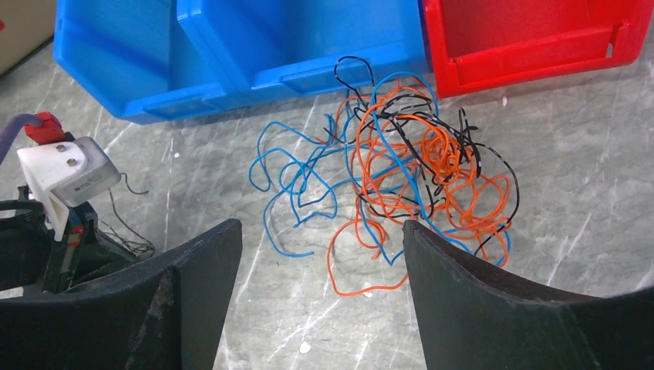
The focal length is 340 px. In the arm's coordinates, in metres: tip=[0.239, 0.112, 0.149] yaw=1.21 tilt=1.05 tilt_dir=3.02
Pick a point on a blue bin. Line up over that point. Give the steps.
Blue bin: at (271, 42)
Spot straight below the gripper: (391, 226)
Offset right in the picture ≈ -0.101 m
Offset up in the picture ≈ 0.169 m
Picture right, in the arm's axes = (cos(yaw), sin(yaw)) = (cos(1.21), sin(1.21)) = (0.353, 0.936)
Picture up, in the arm's axes = (-sin(yaw), cos(yaw)) = (-0.936, 0.353)
Move = offset right · picture right + offset up · picture up = -0.101 · (0.353, 0.936) + 0.169 · (-0.936, 0.353) = (-0.194, -0.035) m
New position = tip + move = (0.239, 0.112) + (-0.194, -0.035) = (0.045, 0.077) m
Length of the move = √((-0.194)² + (-0.035)²) = 0.197 m
Already lined up (within 0.02 m)? 0.197 ≥ 0.02, so no
